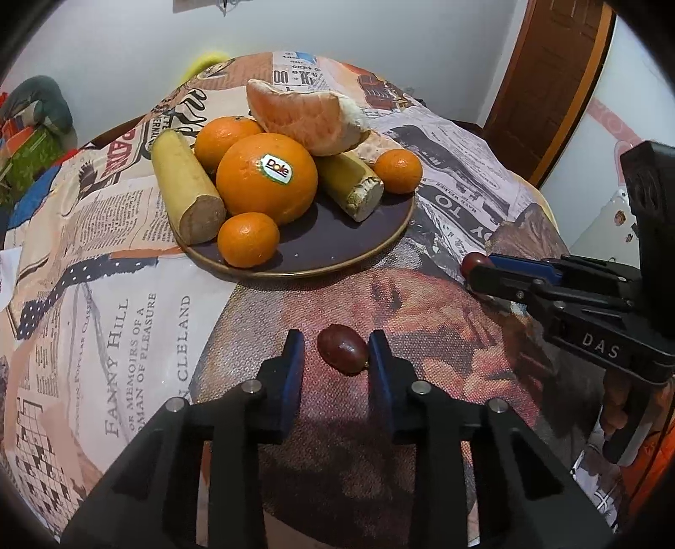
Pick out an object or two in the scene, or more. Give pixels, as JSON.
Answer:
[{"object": "wooden door", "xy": [544, 85]}]

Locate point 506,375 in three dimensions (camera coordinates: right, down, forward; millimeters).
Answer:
(96, 59, 117)

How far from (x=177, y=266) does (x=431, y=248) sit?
0.169 m

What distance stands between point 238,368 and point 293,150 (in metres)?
0.125

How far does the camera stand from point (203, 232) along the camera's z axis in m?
0.142

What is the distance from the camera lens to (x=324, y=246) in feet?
0.539

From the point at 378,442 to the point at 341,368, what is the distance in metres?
0.040

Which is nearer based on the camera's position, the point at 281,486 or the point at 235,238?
the point at 281,486

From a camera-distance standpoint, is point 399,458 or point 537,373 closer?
point 399,458

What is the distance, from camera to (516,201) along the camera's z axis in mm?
266

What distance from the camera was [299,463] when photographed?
88 millimetres

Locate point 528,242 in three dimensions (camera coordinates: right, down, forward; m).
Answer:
(0.200, -0.032, 0.217)

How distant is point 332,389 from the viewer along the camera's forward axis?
112 mm

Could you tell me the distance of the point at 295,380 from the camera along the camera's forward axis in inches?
3.76

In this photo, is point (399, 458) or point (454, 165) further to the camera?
point (454, 165)

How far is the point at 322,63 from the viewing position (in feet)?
1.568

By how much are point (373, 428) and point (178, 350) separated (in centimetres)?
10.3

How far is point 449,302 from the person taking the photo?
14.8 cm
